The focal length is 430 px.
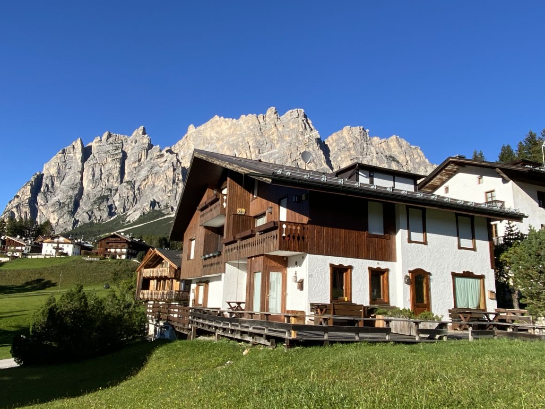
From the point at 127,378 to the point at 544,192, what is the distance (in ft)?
94.9

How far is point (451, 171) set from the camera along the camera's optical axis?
34.4m

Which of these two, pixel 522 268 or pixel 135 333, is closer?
pixel 522 268

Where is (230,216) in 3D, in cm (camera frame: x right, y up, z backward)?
(-225, -64, -2316)

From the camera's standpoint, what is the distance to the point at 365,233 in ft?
63.0

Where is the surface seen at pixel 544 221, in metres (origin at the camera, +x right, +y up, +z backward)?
(18.29, -1.18, -29.13)

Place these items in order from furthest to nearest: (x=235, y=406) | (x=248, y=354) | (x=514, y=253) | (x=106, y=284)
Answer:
(x=106, y=284)
(x=514, y=253)
(x=248, y=354)
(x=235, y=406)

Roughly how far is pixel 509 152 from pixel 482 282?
190 feet

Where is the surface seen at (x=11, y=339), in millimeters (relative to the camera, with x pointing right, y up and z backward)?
(-21030, -10898, -34314)

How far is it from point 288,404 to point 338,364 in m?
2.85

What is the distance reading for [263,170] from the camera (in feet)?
60.0

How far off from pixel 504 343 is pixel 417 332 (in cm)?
248

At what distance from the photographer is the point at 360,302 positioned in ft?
59.6

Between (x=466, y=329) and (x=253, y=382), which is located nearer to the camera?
(x=253, y=382)

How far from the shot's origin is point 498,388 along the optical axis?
687cm

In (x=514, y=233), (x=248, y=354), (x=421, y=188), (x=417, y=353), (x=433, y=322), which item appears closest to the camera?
(x=417, y=353)

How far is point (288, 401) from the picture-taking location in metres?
7.10

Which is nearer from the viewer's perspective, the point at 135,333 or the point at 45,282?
the point at 135,333

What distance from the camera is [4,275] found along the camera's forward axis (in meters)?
77.3

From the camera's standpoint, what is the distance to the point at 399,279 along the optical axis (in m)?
19.1

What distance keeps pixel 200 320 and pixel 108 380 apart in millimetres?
5572

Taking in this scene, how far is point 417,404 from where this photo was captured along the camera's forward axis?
625 centimetres

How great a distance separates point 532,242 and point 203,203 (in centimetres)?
1818
